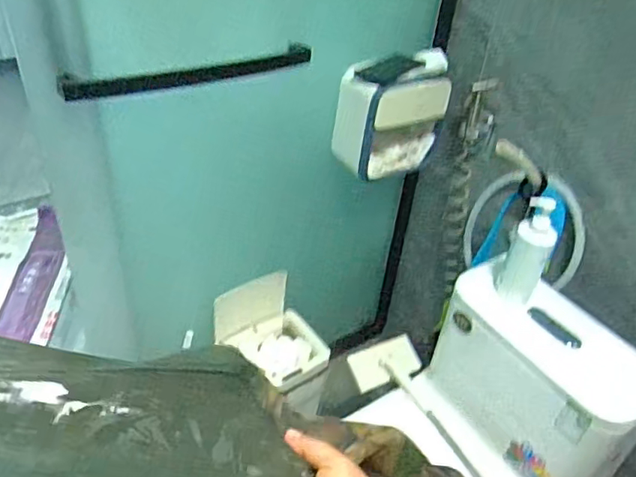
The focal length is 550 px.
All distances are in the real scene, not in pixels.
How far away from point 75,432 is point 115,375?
0.050 m

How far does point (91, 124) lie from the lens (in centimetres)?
98.8

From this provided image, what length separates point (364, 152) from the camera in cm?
120.9

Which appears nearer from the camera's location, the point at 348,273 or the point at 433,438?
the point at 433,438

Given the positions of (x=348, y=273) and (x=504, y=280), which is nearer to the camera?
(x=504, y=280)

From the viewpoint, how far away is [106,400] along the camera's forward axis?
16.02 inches

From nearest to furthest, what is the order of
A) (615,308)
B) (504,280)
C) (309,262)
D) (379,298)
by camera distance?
(504,280)
(615,308)
(309,262)
(379,298)

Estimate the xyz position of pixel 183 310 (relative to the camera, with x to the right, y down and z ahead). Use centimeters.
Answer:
(-32.2, 17.1, 132.2)

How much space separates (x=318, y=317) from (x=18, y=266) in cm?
121.2

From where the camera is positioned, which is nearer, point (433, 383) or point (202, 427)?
point (202, 427)

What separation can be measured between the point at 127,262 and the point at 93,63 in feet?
1.418

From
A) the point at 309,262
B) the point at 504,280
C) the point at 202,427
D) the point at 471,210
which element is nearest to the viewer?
the point at 202,427

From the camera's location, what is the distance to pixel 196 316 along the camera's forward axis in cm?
134.7

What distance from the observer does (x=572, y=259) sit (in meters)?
1.207

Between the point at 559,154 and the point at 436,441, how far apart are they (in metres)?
0.660

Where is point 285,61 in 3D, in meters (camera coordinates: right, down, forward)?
(-0.064, -0.347, 1.087)

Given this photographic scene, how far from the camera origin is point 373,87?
3.828 ft

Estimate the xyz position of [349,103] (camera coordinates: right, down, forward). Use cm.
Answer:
(7.1, -30.1, 123.6)

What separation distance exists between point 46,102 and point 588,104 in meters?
1.023

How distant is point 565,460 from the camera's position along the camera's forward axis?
100.1 centimetres

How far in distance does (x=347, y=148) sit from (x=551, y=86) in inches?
18.11

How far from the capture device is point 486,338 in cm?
108.1

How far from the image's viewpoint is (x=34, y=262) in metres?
2.118
